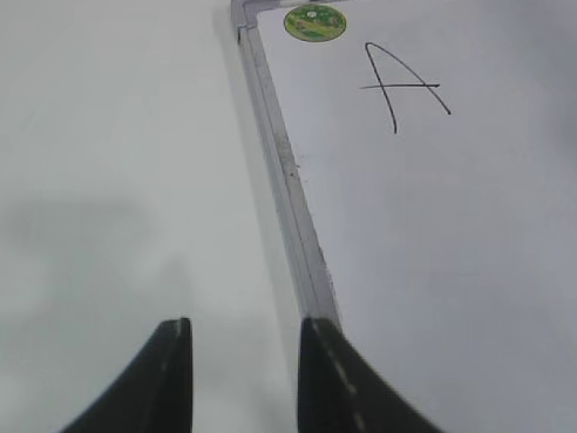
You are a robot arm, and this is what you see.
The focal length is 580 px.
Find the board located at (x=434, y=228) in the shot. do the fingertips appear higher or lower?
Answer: lower
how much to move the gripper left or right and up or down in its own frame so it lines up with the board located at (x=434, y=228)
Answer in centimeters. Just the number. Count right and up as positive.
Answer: [+13.7, -8.4]
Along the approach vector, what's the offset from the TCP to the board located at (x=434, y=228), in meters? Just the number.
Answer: 0.279
